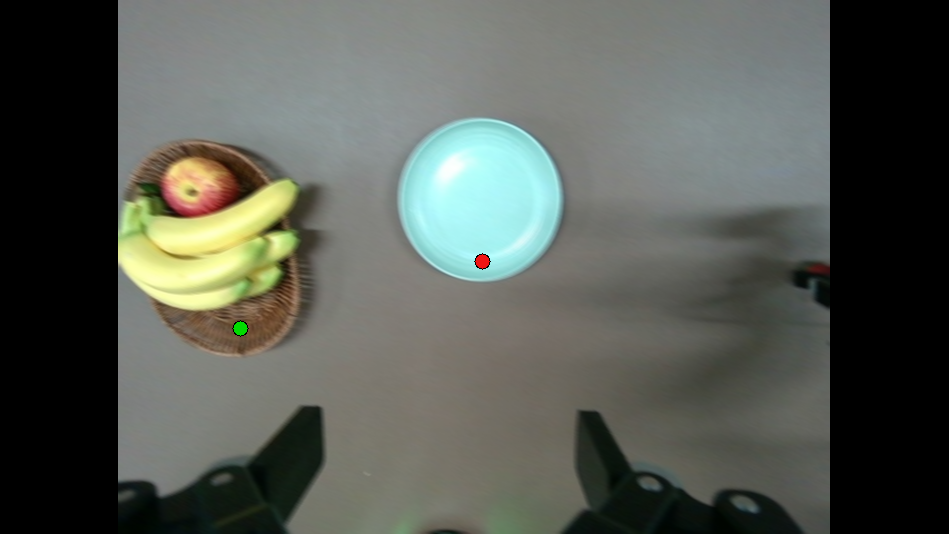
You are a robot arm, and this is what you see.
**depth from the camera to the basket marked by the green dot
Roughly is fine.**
0.59 metres

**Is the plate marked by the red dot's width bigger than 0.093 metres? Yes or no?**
Yes

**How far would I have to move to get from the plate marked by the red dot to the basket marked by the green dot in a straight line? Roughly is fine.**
0.34 metres

